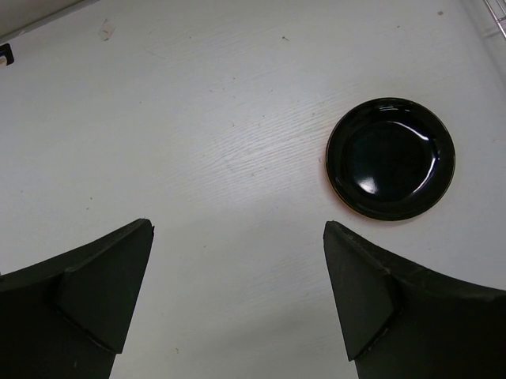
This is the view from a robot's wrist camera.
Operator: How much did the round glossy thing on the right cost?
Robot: Can't tell from a photo.
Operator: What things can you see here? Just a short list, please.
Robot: Black plate, white surface, two dark gripper fingers, bit of wire rack, small black object at the left edge.
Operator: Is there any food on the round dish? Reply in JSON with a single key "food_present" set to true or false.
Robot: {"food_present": false}
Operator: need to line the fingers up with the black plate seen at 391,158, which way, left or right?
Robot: right
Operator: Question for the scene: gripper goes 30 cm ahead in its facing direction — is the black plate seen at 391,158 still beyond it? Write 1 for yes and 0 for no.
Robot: 0
